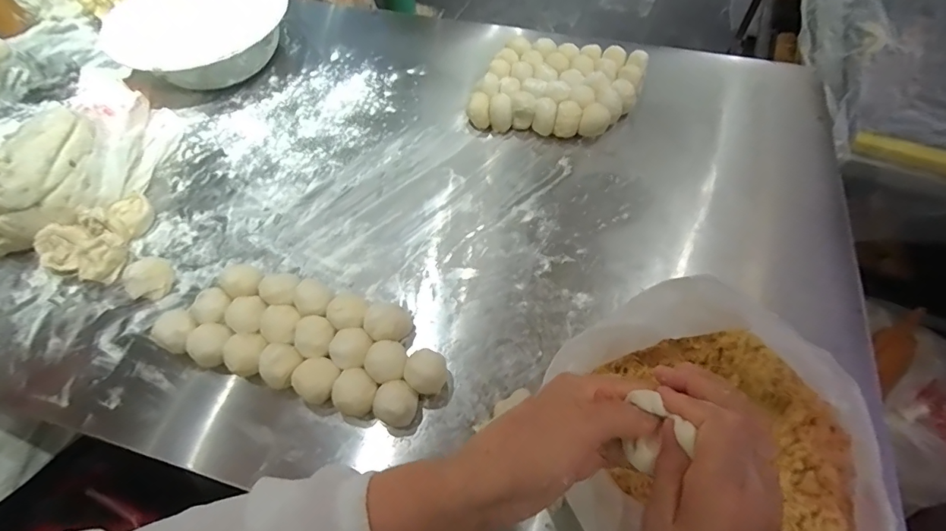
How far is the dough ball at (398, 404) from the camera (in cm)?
43.0
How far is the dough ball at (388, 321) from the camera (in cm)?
46.9
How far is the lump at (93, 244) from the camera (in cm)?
55.2
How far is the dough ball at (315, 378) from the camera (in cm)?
44.3
